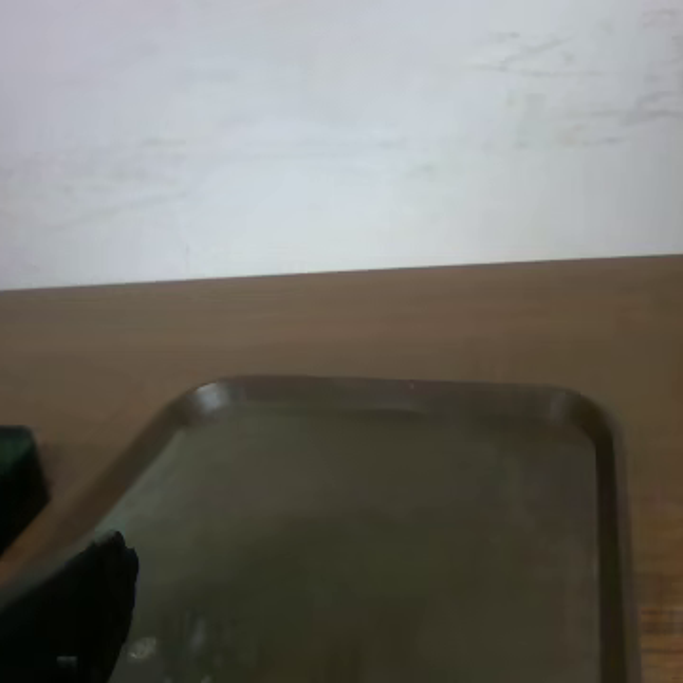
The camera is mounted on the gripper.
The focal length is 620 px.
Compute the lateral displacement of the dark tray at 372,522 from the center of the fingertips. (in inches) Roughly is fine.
left by 1 inch
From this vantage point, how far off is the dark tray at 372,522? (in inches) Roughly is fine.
about 13 inches
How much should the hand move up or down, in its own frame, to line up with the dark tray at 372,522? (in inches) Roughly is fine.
down by 6 inches
